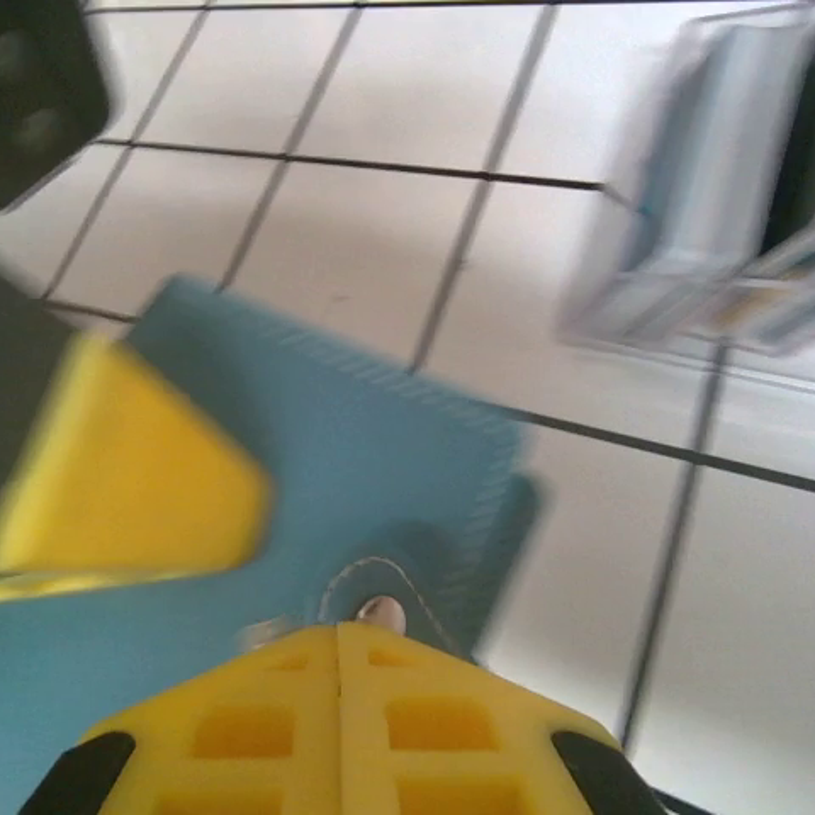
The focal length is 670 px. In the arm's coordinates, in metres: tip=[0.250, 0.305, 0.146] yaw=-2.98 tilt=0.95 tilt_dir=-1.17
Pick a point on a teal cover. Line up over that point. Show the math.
Teal cover: pixel (406, 501)
Going straight down, the gripper lands at: (478, 700)
Offset right in the picture ≈ 0.009 m, after correcting for the viewing angle (in raw pixels, the point is left of the landing spot)
Offset up in the picture ≈ 0.026 m
Picture right, in the arm's axes = (cos(yaw), sin(yaw)) = (cos(-2.98), sin(-2.98)) = (-0.987, -0.161)
Picture up, in the arm's axes = (-sin(yaw), cos(yaw)) = (0.161, -0.987)
Move = offset right · picture right + offset up · picture up = 0.009 · (-0.987, -0.161) + 0.026 · (0.161, -0.987) = (-0.005, -0.027) m
New position = tip + move = (0.250, 0.305) + (-0.005, -0.027) = (0.245, 0.278) m
Length of the move = √((-0.005)² + (-0.027)²) = 0.027 m
Lined up before the move (within 0.02 m)? 0.027 ≥ 0.02, so no
